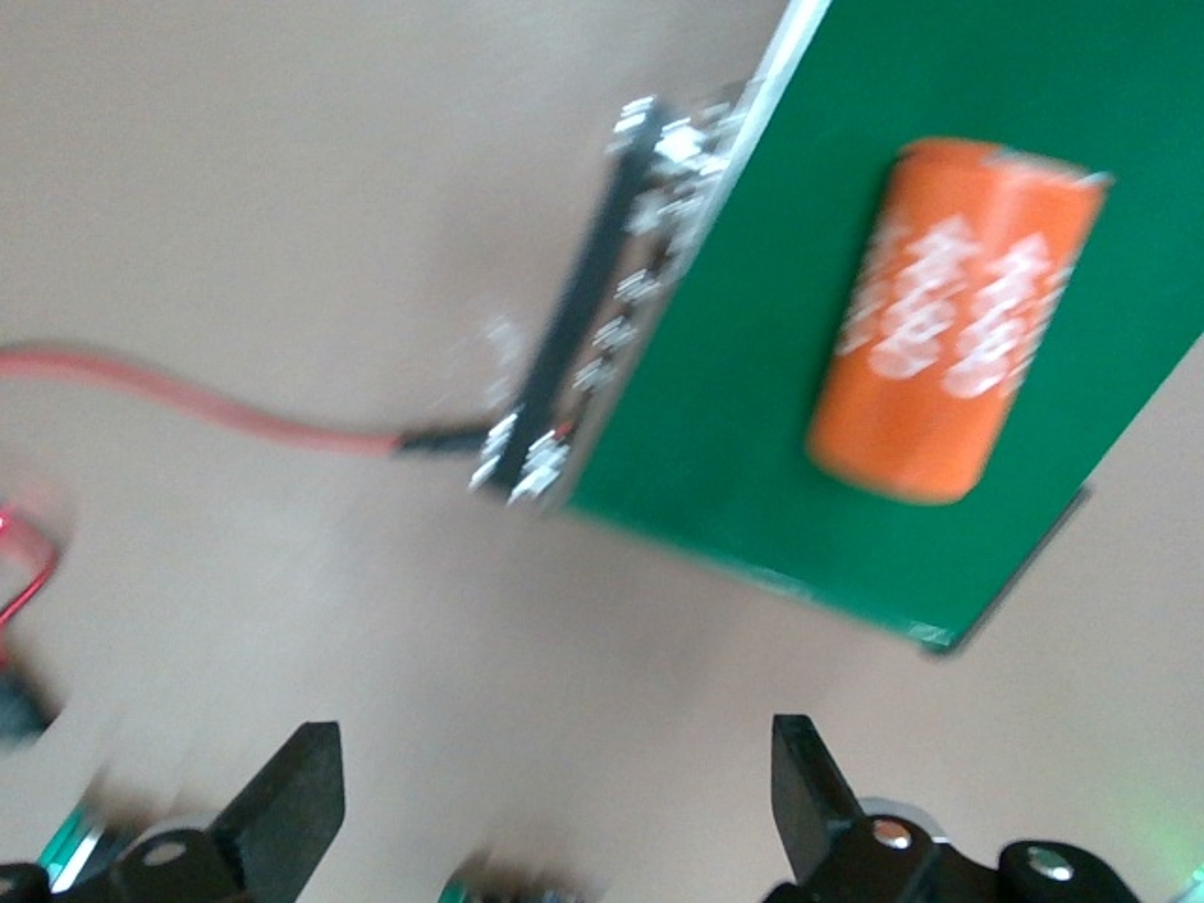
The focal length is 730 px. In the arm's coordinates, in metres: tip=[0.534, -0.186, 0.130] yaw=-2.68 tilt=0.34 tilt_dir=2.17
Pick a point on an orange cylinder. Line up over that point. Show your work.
Orange cylinder: pixel (984, 224)
Going straight down, the gripper lands at: (563, 467)
Gap right in the image ≈ 0.105 m
Gap up in the image ≈ 0.102 m
Image right, in the arm's axes = (cos(yaw), sin(yaw)) = (cos(-2.68), sin(-2.68)) = (-0.895, -0.445)
Image up, in the arm's axes = (-sin(yaw), cos(yaw)) = (0.445, -0.895)
Move = gap right × image right + gap up × image up = 0.105 × (-0.895, -0.445) + 0.102 × (0.445, -0.895) = (-0.049, -0.138) m
New position = tip + move = (0.534, -0.186) + (-0.049, -0.138) = (0.485, -0.324) m
Length of the move = √((-0.049)² + (-0.138)²) = 0.146 m
Lined up before the move (within 0.02 m)? 0.146 ≥ 0.02, so no
